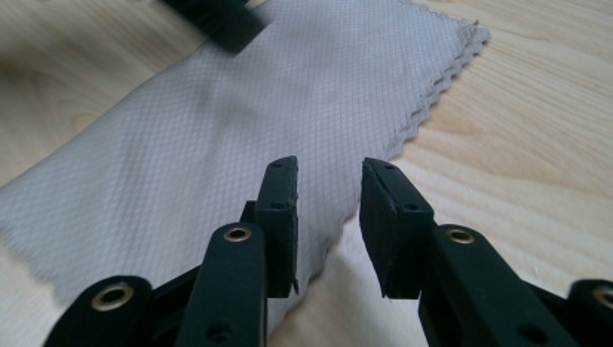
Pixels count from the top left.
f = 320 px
The 3D distance between the spot at x=408, y=318 and the spot at x=61, y=282 comes to 5.0 inches.
Along the camera's viewing axis, the spot at x=9, y=175 is 5.6 inches out.
The distance from the camera to the spot at x=217, y=174 is 5.6 inches.
